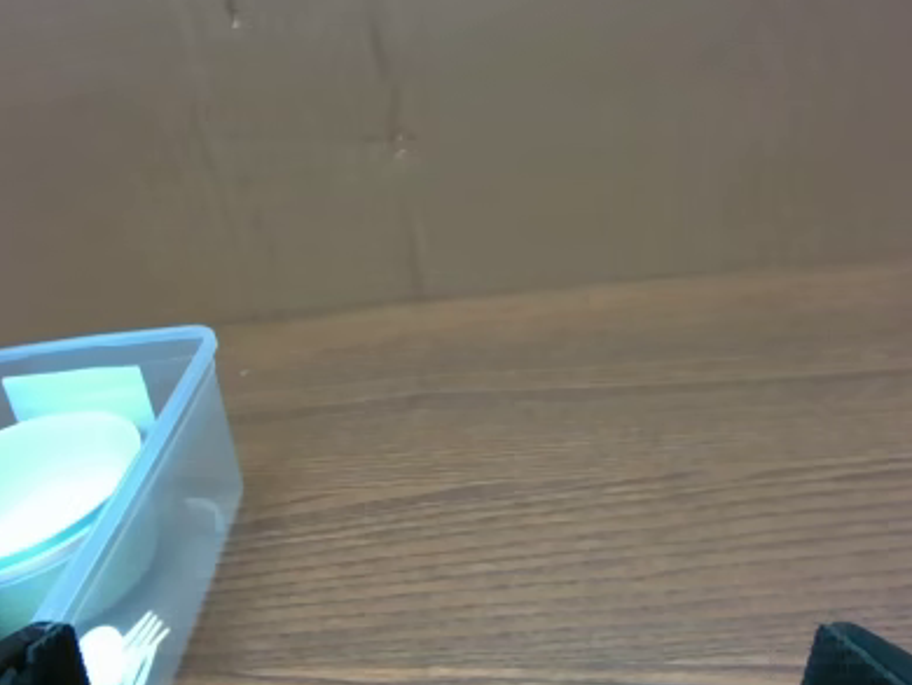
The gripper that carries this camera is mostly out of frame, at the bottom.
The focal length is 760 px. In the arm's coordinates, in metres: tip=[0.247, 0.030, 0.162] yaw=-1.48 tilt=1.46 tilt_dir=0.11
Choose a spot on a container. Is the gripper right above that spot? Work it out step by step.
Container: at (141, 372)
Going straight down, the gripper lands: below the picture
Gap right in the picture ≈ -0.176 m
Gap up in the picture ≈ 0.292 m
Picture right, in the arm's axes = (cos(yaw), sin(yaw)) = (cos(-1.48), sin(-1.48)) = (0.091, -0.996)
Picture up, in the arm's axes = (-sin(yaw), cos(yaw)) = (0.996, 0.091)
Move = gap right * picture right + gap up * picture up = -0.176 * (0.091, -0.996) + 0.292 * (0.996, 0.091) = (0.275, 0.202) m
Goal = tip + move = (0.247, 0.030) + (0.275, 0.202) = (0.522, 0.232) m
Distance to move = sqrt(0.275^2 + 0.202^2) = 0.341 m
Lined up (within 0.02 m)? 0.341 >= 0.02, so no
